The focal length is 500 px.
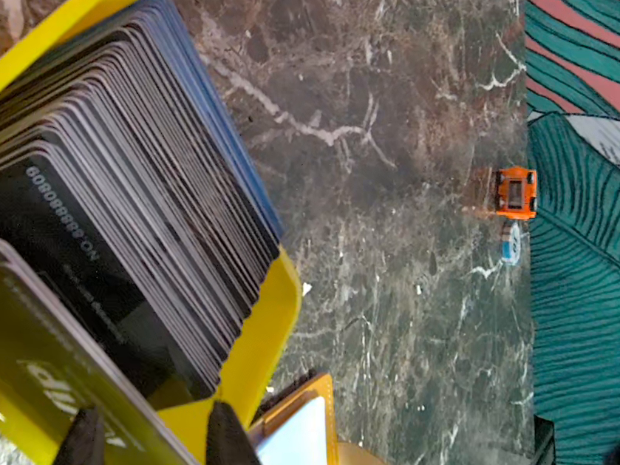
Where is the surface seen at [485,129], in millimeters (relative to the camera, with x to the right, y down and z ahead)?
(153, -95, 530)

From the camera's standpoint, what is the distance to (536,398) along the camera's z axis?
79.0 centimetres

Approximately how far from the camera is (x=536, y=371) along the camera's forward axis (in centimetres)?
78.6

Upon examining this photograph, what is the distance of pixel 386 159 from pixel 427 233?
8.7cm

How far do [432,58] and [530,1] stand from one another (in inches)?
15.17

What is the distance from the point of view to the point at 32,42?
0.094 metres

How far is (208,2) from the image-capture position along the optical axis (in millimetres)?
199

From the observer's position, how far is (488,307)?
55.3 centimetres

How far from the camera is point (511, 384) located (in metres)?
0.619

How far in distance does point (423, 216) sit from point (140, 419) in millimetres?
330

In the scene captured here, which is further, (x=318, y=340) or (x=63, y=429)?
(x=318, y=340)

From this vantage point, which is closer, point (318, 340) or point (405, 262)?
point (318, 340)

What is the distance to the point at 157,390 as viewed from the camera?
0.141m

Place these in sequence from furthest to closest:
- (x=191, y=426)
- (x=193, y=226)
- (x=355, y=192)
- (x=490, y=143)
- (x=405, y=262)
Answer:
1. (x=490, y=143)
2. (x=405, y=262)
3. (x=355, y=192)
4. (x=191, y=426)
5. (x=193, y=226)

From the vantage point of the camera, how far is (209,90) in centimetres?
13.6

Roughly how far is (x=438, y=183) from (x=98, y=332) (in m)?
0.348

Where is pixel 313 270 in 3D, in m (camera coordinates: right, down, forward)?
(-0.001, 0.018, 0.286)

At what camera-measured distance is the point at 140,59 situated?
0.373 ft

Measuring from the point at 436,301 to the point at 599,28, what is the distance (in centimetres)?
44.3

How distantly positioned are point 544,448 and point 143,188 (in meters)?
0.741

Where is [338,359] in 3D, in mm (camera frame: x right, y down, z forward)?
(11, 65, 313)

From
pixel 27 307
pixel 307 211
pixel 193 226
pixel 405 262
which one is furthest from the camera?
pixel 405 262

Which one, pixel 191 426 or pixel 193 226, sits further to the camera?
pixel 191 426
